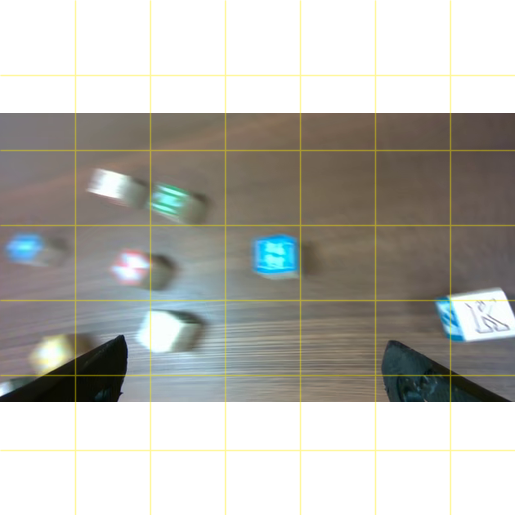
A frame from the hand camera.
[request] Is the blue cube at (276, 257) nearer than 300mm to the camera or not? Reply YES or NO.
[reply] YES
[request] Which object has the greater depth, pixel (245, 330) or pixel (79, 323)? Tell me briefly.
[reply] Pixel (79, 323), by depth.
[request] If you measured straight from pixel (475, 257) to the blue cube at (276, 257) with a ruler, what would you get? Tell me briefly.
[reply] Roughly 155mm in a straight line.
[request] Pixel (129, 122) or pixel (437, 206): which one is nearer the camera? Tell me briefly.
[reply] pixel (437, 206)
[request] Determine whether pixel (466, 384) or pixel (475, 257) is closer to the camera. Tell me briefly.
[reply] Pixel (466, 384), I think.
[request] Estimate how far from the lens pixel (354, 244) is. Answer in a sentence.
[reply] The depth is 236mm.
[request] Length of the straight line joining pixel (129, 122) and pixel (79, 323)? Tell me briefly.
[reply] Roughly 276mm in a straight line.
